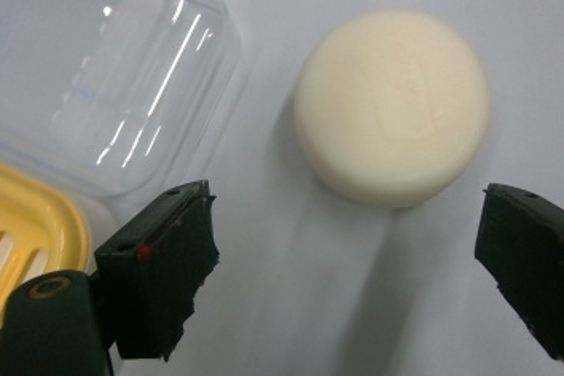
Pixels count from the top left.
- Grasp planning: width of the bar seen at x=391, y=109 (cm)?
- 6.4 centimetres.
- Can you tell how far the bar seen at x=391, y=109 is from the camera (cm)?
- 10.6 centimetres.
